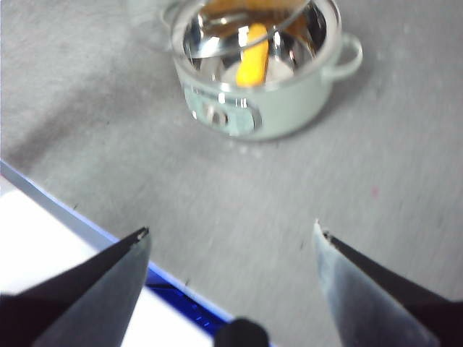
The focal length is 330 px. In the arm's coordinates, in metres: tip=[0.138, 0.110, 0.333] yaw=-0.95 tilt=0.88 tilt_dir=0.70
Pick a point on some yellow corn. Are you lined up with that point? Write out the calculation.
Yellow corn: at (253, 66)
Going straight down, the gripper lands at: (260, 322)
Gap right in the picture ≈ 0.002 m
Gap up in the picture ≈ 0.344 m
Picture right, in the arm's axes = (cos(yaw), sin(yaw)) = (cos(-0.95), sin(-0.95)) = (0.582, -0.813)
Picture up, in the arm's axes = (-sin(yaw), cos(yaw)) = (0.813, 0.582)
Move = gap right × picture right + gap up × picture up = 0.002 × (0.582, -0.813) + 0.344 × (0.813, 0.582) = (0.281, 0.199) m
New position = tip + move = (0.138, 0.110) + (0.281, 0.199) = (0.419, 0.309) m
Length of the move = √(0.281² + 0.199²) = 0.344 m
Lined up (within 0.02 m)? 0.344 ≥ 0.02, so no
